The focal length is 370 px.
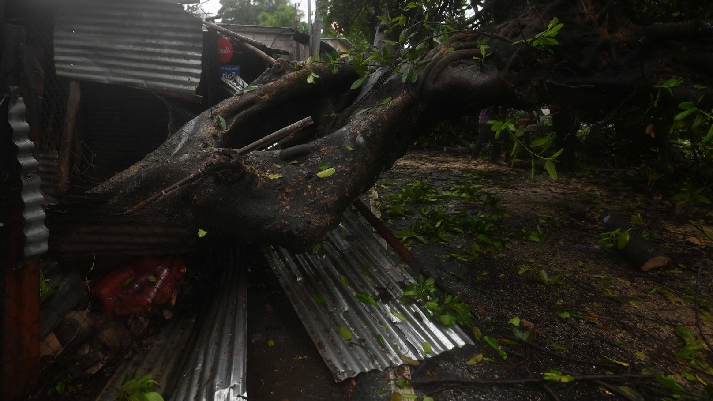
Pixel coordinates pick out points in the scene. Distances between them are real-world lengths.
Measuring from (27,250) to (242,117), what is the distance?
209 cm

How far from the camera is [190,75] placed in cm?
486

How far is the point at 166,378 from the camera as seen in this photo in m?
2.11

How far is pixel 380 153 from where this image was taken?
3.32 metres

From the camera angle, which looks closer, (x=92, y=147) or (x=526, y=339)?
(x=526, y=339)

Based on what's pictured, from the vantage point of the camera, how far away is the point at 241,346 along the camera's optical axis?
2.25 m

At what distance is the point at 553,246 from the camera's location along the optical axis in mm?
3840

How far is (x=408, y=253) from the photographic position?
125 inches

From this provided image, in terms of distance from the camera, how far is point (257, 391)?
81.4 inches

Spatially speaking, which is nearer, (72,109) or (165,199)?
(165,199)

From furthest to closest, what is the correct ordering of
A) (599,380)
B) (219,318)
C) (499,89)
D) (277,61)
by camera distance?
1. (277,61)
2. (499,89)
3. (219,318)
4. (599,380)

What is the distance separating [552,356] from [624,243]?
176cm

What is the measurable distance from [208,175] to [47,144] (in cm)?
322

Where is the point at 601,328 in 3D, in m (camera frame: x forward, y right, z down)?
(2.59, 1.73, 0.91)

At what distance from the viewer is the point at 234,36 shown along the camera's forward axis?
20.2 feet

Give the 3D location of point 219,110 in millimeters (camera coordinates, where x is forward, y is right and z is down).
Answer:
(3467, -1300, -850)

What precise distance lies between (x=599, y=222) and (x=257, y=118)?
419 cm

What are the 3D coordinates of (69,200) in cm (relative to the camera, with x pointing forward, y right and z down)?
(215, -169, 0)

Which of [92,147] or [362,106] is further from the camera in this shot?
[92,147]

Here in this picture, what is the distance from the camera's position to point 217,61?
645 centimetres

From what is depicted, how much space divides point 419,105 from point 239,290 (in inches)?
94.0

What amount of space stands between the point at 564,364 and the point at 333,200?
184 cm

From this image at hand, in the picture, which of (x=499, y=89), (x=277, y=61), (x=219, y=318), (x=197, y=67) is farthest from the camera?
(x=197, y=67)
